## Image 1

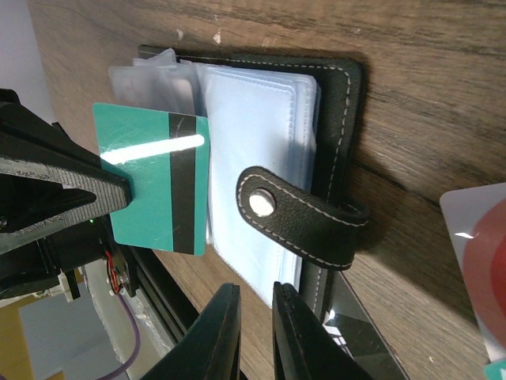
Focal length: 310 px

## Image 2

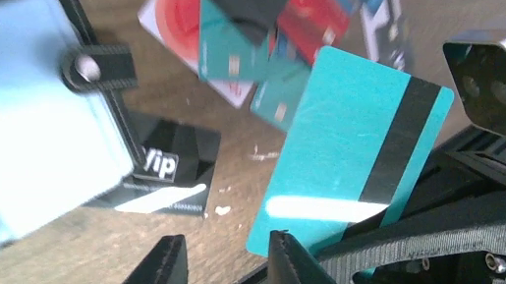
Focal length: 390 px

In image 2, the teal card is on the right.
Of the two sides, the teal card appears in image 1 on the left.
